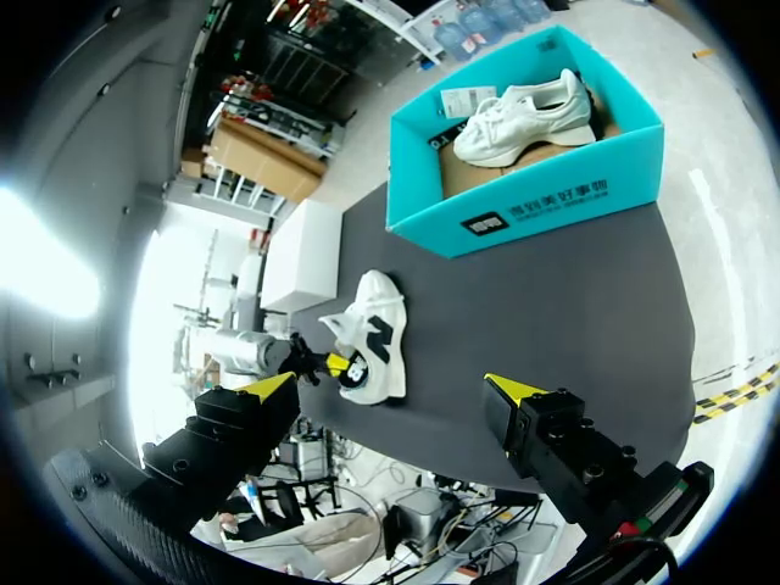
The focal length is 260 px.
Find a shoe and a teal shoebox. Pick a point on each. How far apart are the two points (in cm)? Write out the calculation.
Shoe: at (369, 329), depth: about 49.0 cm
Teal shoebox: at (510, 204), depth: about 28.6 cm
Difference in the image plane: about 26.5 cm
Depth difference = 49.0 - 28.6 = 20.4 cm
Straight-line distance = sqrt(difference in the image plane^2 + depth difference^2) = sqrt(26.5^2 + 20.4^2) = 33.4 cm
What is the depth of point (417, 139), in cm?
49.2
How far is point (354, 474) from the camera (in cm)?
164.7
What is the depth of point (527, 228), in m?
0.341
